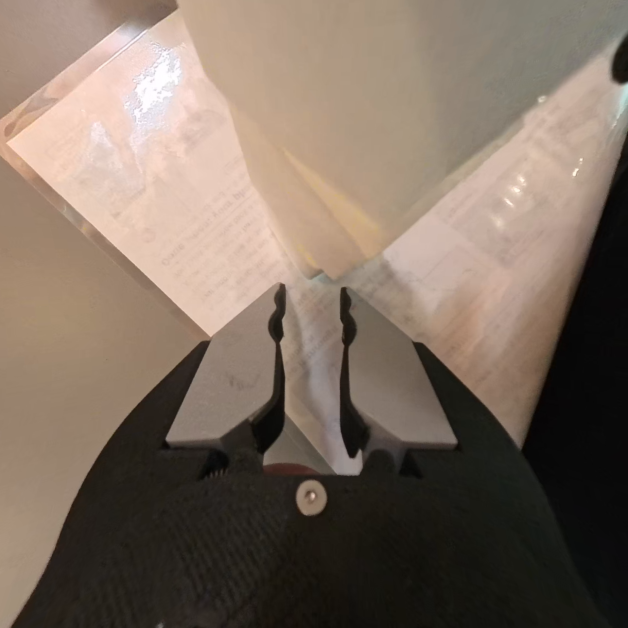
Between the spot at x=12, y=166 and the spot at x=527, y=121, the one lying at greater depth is the spot at x=527, y=121.
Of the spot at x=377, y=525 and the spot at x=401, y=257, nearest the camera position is the spot at x=377, y=525.
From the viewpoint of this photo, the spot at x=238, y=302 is 5.9 inches away.
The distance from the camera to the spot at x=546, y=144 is 6.3 inches.
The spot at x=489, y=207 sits 6.2 inches from the camera.
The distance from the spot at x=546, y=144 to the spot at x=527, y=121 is 0.7 inches.
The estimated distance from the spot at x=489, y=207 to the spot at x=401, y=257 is 2.4 inches.
